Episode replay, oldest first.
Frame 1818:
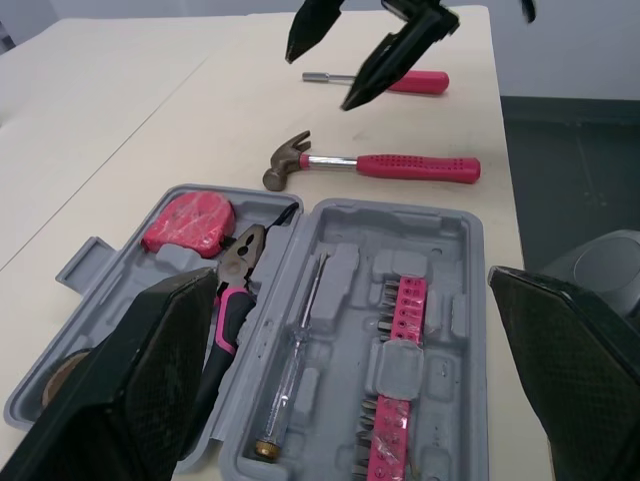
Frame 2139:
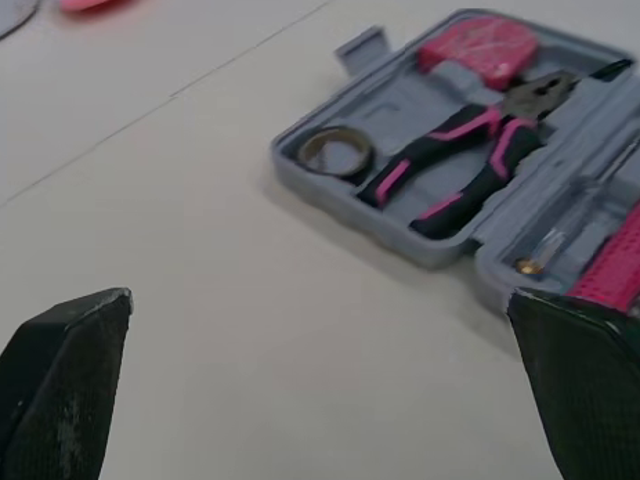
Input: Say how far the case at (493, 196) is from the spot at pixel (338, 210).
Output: 7.4 cm.
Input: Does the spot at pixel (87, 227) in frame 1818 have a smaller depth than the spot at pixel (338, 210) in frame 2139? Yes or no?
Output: No.
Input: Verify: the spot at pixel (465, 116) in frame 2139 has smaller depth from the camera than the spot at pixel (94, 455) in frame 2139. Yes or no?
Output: No.
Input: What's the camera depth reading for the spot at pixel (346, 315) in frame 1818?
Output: 23.8 cm.
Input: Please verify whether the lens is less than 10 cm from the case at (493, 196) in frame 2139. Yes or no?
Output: No.
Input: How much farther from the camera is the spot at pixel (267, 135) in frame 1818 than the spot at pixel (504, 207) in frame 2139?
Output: 13.8 cm.
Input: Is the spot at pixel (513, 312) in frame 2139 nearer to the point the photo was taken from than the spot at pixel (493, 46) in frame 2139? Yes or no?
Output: Yes.
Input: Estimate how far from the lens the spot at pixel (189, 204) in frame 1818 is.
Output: 30.6 cm.
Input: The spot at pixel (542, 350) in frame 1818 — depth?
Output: 7.9 cm.
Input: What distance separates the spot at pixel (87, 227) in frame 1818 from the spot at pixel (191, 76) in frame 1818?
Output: 28.0 cm.
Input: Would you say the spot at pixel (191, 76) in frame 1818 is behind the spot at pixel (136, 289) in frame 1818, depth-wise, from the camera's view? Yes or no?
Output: Yes.
